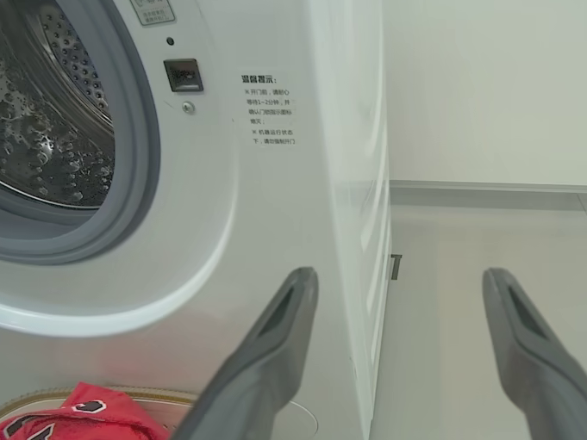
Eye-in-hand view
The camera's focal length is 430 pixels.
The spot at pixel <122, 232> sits 15.4 inches from the camera.
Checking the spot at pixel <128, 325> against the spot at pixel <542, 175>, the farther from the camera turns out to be the spot at pixel <542, 175>.
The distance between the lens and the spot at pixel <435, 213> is 37.3 inches.
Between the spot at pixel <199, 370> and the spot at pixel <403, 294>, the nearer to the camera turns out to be the spot at pixel <199, 370>.
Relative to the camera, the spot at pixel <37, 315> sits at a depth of 18.8 inches.
